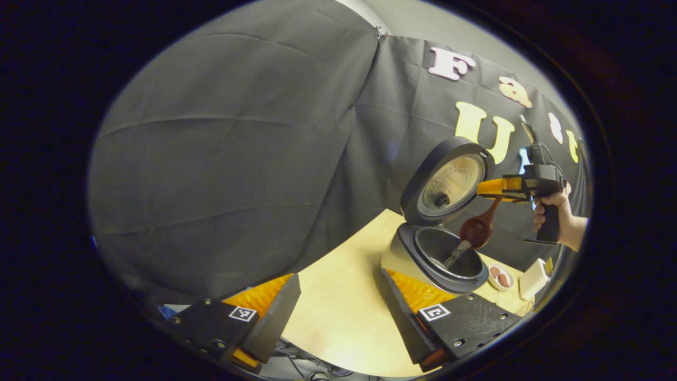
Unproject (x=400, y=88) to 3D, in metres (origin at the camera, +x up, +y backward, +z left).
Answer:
(0.677, -0.714, -0.339)

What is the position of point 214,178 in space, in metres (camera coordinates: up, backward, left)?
(0.070, -0.470, 0.436)

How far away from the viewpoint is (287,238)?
2.729ft

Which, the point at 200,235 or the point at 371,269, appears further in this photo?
the point at 200,235

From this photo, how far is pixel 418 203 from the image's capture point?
1.193 feet

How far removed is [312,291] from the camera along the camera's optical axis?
31.6 cm

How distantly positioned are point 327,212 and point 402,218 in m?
0.453

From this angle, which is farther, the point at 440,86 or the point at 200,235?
the point at 440,86

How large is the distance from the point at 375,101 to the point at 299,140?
1.618ft

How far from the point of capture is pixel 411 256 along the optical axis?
0.981 ft

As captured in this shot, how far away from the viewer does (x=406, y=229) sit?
0.389 m

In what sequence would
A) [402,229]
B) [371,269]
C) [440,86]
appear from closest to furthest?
[402,229], [371,269], [440,86]

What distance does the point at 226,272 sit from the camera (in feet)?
1.971

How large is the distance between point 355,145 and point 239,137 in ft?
1.935

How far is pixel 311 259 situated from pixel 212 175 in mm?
858

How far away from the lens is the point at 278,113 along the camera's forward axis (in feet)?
1.798

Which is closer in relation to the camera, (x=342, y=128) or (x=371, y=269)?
(x=371, y=269)

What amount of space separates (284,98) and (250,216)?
56.0 centimetres

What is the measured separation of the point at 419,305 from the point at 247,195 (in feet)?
2.189

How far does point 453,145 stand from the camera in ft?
0.860

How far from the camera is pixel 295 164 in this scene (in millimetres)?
706

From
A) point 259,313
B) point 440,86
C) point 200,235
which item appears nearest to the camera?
point 259,313

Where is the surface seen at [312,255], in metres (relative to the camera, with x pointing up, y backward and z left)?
(-0.456, -1.055, 0.178)
